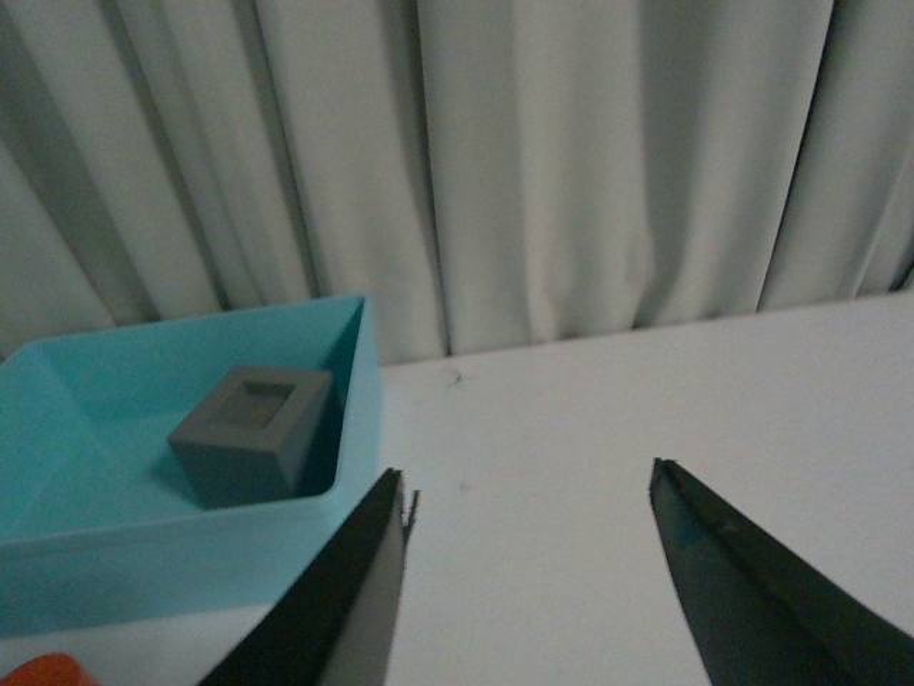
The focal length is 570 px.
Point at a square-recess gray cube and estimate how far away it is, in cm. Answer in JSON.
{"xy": [243, 443], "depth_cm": 39.4}
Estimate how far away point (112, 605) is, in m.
0.372
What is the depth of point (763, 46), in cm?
42.1
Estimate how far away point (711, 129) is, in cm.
46.4
